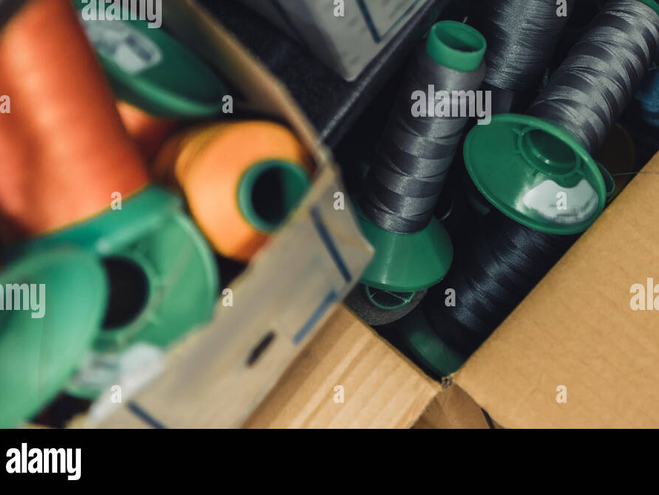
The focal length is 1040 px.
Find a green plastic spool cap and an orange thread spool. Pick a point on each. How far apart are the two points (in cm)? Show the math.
Green plastic spool cap: pixel (146, 268), depth ≈ 46.3 cm
Orange thread spool: pixel (236, 180), depth ≈ 46.8 cm
Gap in the image plane ≈ 5.5 cm
Depth gap = 46.8 - 46.3 = 0.5 cm
Total distance = sqrt(gap in the image plane^2 + depth gap^2) = sqrt(5.5^2 + 0.5^2) = 5.5 cm
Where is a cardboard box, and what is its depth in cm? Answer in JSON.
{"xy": [274, 272], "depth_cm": 45.0}
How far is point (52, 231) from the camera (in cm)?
45.9
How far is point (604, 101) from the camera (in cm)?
61.7
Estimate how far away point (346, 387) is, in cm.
54.4
